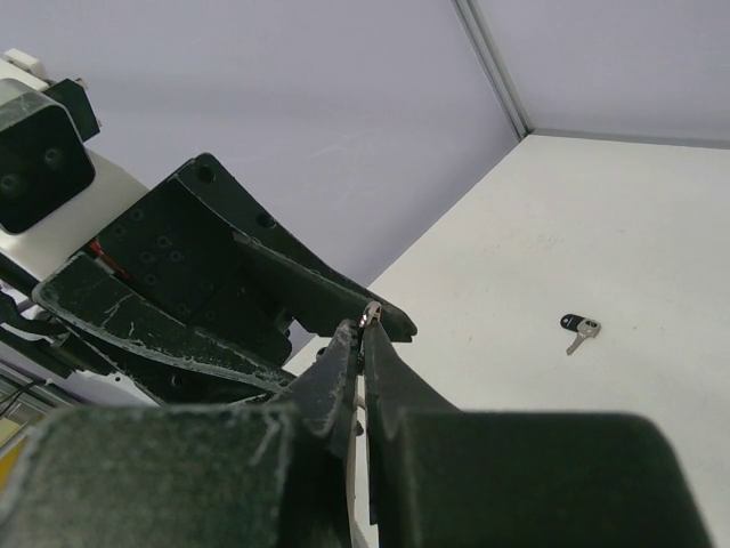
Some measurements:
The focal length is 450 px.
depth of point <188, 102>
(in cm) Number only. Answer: 69.9
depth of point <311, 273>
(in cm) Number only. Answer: 18.3
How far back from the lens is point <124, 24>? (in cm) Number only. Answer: 63.3
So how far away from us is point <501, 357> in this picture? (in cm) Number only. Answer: 58.6
